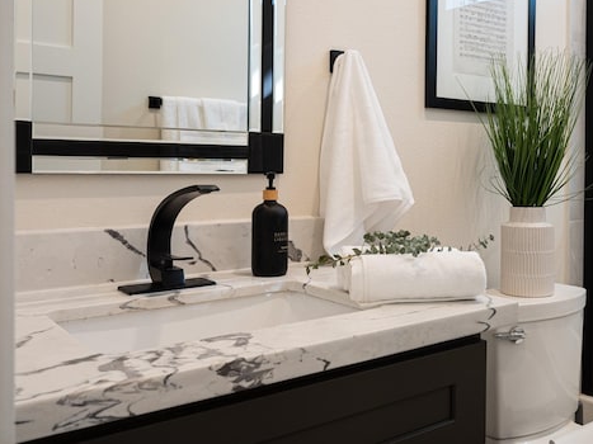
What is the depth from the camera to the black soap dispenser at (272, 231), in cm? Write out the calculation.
Edges: (270, 173), (269, 277)
Actual span across the view ≈ 20.6 cm
Span in pixels = √((270 − 269)² + (277 − 173)²) = 104 px
Focal length ≈ 650 px
Distance = focal length × actual span / span in pixels = 650 × 20.6 / 104 = 128.8 cm
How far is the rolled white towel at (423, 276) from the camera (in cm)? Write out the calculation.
Edges: (344, 279), (486, 272)
Actual span across the view ≈ 24.6 cm
Span in pixels = √((486 − 344)² + (279 − 272)²) = 142 px
Distance = focal length × actual span / span in pixels = 650 × 24.6 / 142 = 112.6 cm
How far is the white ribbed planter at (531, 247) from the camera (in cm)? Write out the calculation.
Edges: (528, 207), (527, 297)
Actual span across the view ≈ 21.4 cm
Span in pixels = √((528 − 527)² + (297 − 207)²) = 90 px
Distance = focal length × actual span / span in pixels = 650 × 21.4 / 90 = 154.6 cm
